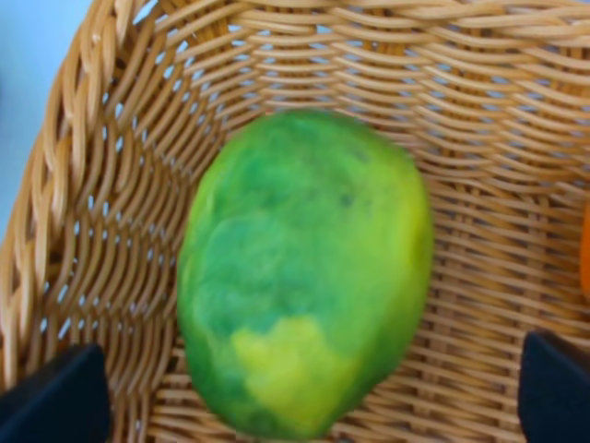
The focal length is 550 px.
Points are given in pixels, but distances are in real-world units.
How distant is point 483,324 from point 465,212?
0.043 metres

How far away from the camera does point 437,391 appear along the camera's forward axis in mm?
202

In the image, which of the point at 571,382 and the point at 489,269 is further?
the point at 489,269

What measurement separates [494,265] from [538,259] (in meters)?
0.017

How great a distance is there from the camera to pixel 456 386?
0.203 m

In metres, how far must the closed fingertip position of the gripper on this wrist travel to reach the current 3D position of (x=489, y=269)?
0.116

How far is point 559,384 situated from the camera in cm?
10.2

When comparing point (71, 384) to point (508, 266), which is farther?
point (508, 266)

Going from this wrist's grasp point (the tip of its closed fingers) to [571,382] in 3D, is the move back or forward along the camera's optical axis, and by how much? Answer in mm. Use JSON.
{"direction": "back", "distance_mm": 22}

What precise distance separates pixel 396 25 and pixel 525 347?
0.337 ft

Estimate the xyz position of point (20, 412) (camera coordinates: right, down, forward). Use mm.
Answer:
(-43, 29, 88)

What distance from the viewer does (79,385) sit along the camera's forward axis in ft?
0.346

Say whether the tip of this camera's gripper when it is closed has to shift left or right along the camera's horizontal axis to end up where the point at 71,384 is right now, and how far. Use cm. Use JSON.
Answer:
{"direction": "left", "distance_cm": 4.5}

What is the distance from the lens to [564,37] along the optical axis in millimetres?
166

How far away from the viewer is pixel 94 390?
0.112 metres

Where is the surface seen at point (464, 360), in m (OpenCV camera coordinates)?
(0.062, 0.049, 0.205)

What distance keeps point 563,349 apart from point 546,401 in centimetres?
1.1

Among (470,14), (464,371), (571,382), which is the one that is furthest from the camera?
(464,371)

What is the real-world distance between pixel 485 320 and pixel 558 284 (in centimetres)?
3.1

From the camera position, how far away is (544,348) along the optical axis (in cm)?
10.7

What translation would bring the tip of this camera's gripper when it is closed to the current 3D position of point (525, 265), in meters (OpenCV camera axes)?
(0.082, -0.016, 0.092)

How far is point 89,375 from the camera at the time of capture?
0.110m

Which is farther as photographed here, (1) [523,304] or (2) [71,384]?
(1) [523,304]

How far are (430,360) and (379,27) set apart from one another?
0.118m

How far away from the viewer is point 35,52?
0.810 ft

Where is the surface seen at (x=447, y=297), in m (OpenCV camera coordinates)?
(0.057, 0.027, 0.210)

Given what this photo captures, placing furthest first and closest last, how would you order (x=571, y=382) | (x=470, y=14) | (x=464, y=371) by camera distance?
(x=464, y=371)
(x=470, y=14)
(x=571, y=382)
